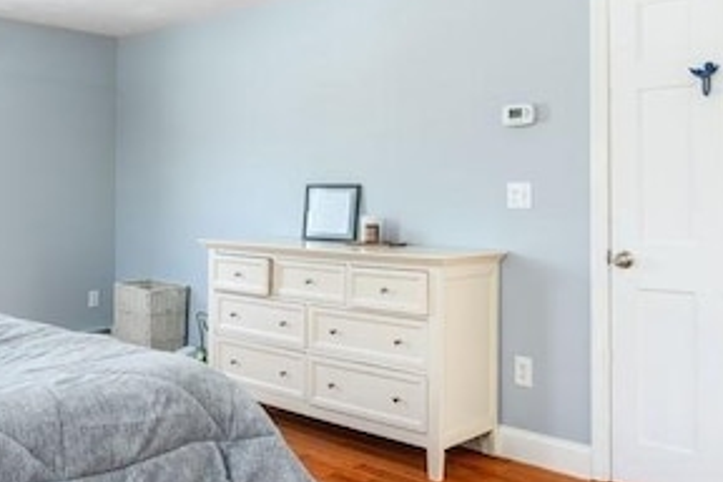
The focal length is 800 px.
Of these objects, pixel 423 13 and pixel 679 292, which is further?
pixel 423 13

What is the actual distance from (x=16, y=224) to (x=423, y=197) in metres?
2.78

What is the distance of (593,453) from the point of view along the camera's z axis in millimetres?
3241

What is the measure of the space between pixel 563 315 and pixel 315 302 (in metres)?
1.08

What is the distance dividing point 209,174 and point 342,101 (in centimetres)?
118

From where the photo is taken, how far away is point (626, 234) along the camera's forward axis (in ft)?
10.3

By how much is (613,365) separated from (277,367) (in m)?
1.52

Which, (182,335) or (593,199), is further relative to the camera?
(182,335)

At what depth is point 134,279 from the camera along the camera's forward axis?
5.43 metres

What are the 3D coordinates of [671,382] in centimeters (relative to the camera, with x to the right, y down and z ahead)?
(115, 53, 306)

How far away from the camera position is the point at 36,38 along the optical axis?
5049 mm

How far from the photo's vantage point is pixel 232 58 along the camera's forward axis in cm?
469

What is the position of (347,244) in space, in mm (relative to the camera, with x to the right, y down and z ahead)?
(-73, 16, 3909)

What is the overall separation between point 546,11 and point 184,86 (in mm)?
2525

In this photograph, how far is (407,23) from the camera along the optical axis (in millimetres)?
3811

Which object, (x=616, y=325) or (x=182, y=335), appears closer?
(x=616, y=325)

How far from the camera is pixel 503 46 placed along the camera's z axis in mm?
3476

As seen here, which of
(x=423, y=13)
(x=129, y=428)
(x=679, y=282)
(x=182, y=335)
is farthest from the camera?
(x=182, y=335)

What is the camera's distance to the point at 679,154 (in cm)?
301

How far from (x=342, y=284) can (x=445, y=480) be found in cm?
91

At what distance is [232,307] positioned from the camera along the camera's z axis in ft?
13.1

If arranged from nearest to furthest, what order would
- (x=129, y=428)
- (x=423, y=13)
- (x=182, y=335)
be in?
(x=129, y=428), (x=423, y=13), (x=182, y=335)

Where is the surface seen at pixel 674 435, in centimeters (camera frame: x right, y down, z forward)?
(116, 72, 306)
